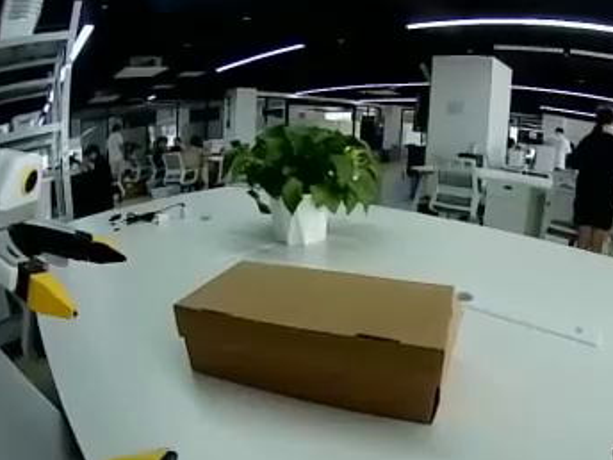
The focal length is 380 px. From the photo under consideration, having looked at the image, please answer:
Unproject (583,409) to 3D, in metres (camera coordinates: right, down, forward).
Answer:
(0.296, 0.190, 0.291)

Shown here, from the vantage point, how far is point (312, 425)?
1.087 ft

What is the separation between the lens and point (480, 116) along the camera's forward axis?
16.560ft

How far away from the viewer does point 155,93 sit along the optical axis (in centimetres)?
614.3

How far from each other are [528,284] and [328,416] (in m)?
0.523

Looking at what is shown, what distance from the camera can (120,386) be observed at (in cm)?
39.8

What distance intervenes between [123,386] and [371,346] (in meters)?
0.311

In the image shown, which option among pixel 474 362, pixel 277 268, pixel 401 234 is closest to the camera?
pixel 474 362

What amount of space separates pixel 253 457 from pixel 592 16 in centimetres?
439.3

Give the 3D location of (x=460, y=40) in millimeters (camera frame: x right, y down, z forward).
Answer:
(2009, -2842, 4624)

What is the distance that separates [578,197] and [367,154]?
2.319 meters

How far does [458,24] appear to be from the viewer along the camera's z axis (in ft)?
11.966

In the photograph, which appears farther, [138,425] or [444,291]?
[444,291]

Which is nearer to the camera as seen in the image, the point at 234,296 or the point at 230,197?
the point at 234,296

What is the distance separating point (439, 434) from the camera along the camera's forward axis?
299 mm

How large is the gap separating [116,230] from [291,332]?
111.8 cm

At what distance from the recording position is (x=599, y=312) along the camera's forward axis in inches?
19.90

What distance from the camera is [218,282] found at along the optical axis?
0.465 metres

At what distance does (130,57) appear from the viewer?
5.107m

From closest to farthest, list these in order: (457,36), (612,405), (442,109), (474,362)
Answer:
(612,405)
(474,362)
(457,36)
(442,109)

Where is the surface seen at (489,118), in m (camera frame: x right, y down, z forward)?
(2.600, -1.763, 4.977)

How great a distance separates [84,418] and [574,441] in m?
0.527

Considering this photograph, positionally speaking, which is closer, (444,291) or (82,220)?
(444,291)
